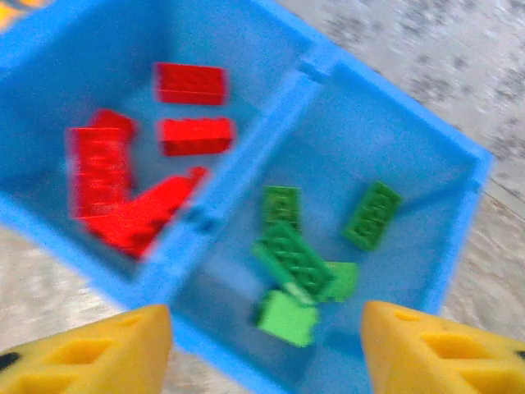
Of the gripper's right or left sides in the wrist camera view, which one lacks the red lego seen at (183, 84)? right
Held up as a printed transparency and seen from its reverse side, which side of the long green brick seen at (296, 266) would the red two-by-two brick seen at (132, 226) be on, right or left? right
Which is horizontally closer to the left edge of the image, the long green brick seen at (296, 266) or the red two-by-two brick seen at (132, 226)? the red two-by-two brick
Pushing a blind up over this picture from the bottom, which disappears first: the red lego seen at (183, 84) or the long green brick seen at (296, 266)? the long green brick
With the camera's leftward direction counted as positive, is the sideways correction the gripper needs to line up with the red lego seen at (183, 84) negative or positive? positive
